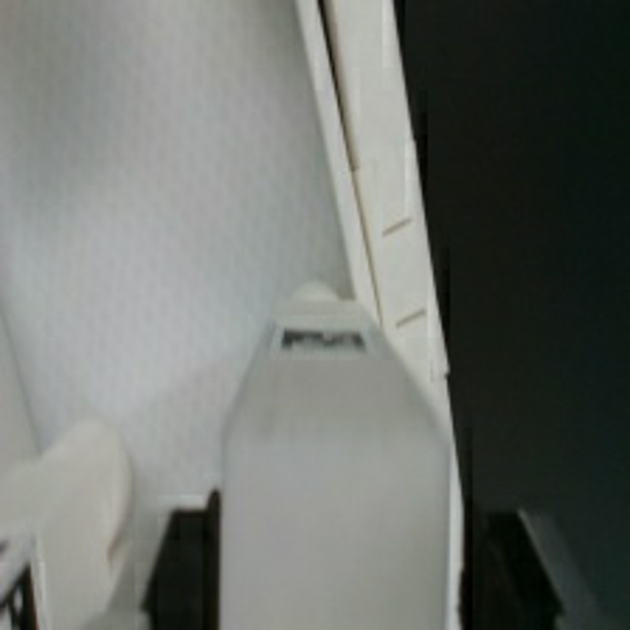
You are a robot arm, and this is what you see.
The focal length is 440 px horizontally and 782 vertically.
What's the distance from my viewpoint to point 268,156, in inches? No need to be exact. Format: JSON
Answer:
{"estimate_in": 7}
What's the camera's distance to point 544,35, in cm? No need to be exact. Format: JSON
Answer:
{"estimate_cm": 19}
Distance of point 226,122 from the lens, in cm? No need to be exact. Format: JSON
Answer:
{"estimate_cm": 19}
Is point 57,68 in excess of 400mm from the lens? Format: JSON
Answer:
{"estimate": false}
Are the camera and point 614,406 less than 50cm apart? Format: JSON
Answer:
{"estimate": true}
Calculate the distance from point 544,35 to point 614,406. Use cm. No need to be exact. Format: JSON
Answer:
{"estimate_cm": 10}
